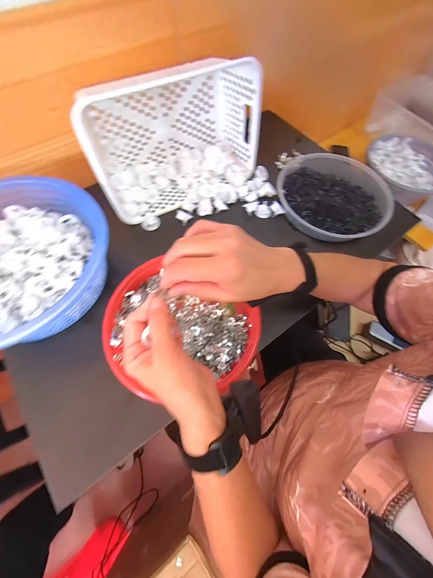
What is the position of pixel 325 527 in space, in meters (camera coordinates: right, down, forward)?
(0.089, 0.195, 0.185)

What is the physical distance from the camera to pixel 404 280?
0.944 ft

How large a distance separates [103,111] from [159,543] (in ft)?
3.138

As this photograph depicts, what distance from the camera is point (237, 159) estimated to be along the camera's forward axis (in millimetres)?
532

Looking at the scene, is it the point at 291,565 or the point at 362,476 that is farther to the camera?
the point at 291,565

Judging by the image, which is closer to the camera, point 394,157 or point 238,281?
point 238,281

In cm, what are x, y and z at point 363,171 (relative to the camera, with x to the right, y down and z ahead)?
(32.4, -25.8, 50.0)

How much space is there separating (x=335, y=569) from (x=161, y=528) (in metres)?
0.650

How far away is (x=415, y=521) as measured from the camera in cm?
14.7

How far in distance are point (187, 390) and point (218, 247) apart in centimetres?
13.2

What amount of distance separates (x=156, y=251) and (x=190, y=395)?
0.345 meters

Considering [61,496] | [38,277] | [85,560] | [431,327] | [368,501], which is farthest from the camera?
[85,560]

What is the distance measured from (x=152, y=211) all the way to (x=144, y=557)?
806 mm

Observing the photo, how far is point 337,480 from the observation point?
21.3 centimetres

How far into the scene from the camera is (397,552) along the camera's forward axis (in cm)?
14.0

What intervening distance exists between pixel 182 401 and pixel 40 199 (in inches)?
16.53

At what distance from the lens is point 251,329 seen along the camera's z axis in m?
0.370

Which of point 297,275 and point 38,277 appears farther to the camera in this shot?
point 38,277

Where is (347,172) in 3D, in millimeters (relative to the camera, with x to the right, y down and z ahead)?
(296, -263, 512)

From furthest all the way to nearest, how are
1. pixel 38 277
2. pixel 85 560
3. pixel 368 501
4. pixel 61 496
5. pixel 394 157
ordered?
pixel 394 157 > pixel 85 560 > pixel 38 277 > pixel 61 496 > pixel 368 501

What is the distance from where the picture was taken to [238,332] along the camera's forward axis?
370 mm

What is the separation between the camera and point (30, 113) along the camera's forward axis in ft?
1.323

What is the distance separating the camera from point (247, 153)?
0.502m
